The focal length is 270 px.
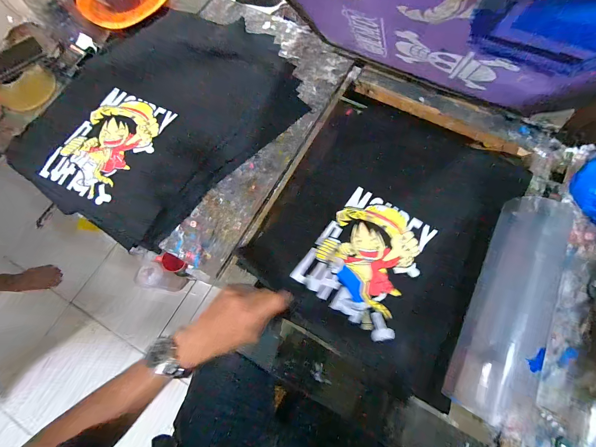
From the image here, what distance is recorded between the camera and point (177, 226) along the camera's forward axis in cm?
52.9

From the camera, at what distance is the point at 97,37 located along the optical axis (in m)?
0.656

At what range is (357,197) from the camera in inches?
21.22

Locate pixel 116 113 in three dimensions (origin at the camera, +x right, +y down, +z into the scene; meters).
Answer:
(-0.382, -0.231, 0.575)

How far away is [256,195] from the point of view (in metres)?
0.536

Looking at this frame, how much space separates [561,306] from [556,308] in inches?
0.46

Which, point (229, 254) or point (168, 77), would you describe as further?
point (168, 77)

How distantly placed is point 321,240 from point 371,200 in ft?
0.467

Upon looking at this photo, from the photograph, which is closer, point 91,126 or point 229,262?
point 229,262

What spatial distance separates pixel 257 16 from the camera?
70.2 centimetres

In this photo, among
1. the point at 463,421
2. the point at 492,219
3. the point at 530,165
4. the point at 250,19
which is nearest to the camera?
the point at 463,421

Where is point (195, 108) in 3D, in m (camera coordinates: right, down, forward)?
(-0.216, -0.244, 0.578)

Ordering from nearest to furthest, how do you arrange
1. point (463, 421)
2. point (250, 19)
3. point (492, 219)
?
point (463, 421) < point (492, 219) < point (250, 19)

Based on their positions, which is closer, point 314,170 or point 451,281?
point 451,281

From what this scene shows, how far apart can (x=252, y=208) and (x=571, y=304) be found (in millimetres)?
575

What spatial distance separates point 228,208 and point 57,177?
1.115 ft

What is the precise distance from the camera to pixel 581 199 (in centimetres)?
50.4

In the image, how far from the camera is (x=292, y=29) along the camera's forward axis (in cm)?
68.9

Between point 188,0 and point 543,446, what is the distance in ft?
3.991

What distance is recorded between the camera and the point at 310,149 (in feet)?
1.931

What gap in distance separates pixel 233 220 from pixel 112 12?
0.609 metres

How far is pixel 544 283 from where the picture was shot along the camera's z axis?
0.442 meters

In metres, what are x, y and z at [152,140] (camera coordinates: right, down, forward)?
(-0.297, -0.168, 0.556)
